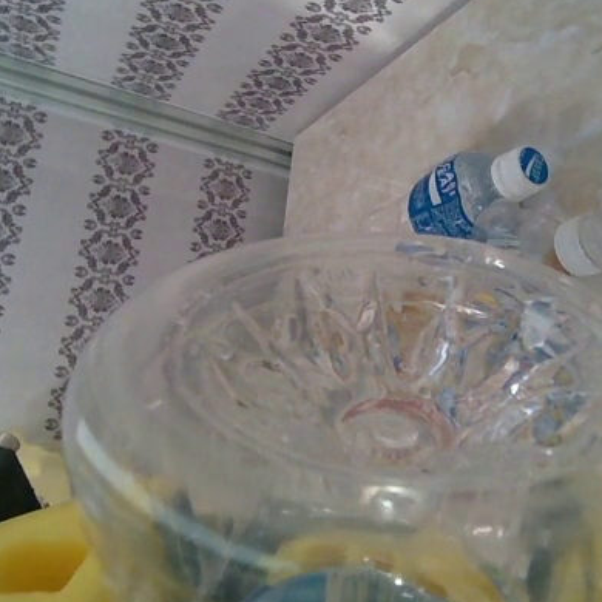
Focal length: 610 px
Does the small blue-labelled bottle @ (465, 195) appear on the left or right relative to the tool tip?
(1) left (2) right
(2) right
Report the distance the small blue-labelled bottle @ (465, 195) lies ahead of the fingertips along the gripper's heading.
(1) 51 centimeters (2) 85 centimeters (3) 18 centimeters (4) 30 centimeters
(4) 30 centimeters
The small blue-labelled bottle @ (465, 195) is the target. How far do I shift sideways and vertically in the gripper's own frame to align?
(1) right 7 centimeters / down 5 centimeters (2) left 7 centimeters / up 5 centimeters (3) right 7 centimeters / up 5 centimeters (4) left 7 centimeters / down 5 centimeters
(1) right 7 centimeters / down 5 centimeters
